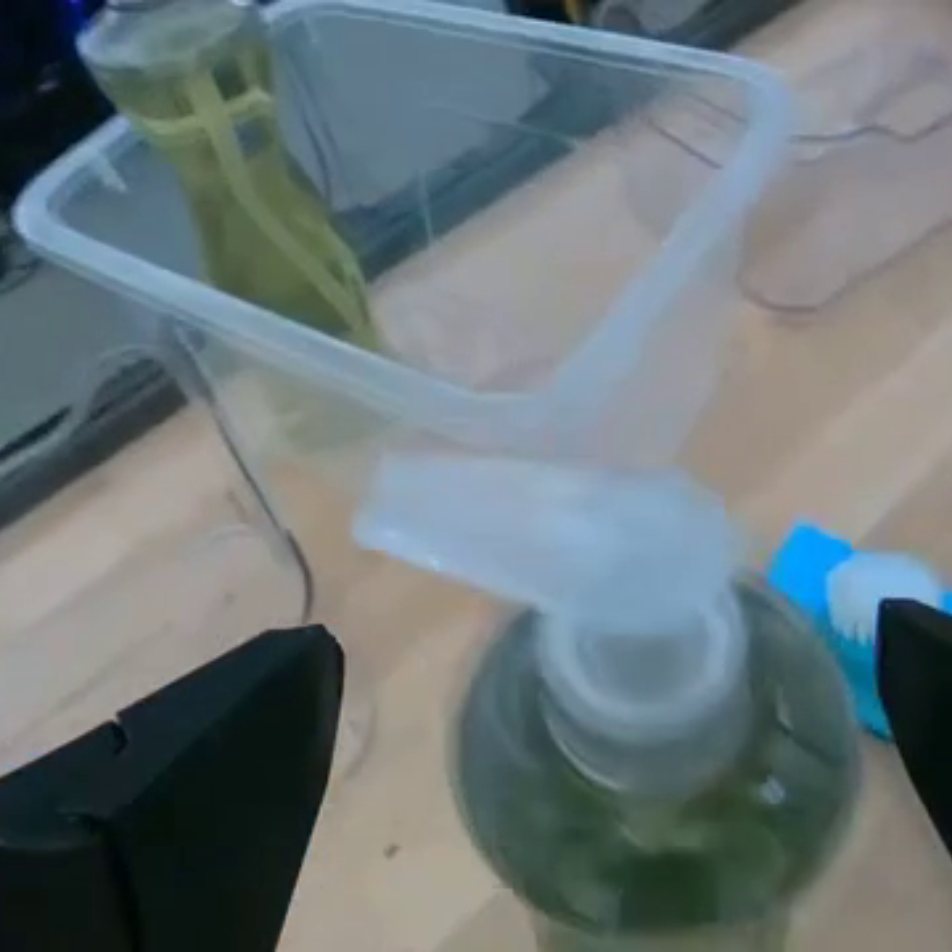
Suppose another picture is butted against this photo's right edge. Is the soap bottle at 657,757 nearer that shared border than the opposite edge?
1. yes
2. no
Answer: 1
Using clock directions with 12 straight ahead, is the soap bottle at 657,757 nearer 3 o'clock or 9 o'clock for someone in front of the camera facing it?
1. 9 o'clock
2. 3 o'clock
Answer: 1
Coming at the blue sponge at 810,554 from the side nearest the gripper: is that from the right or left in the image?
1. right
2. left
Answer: 2
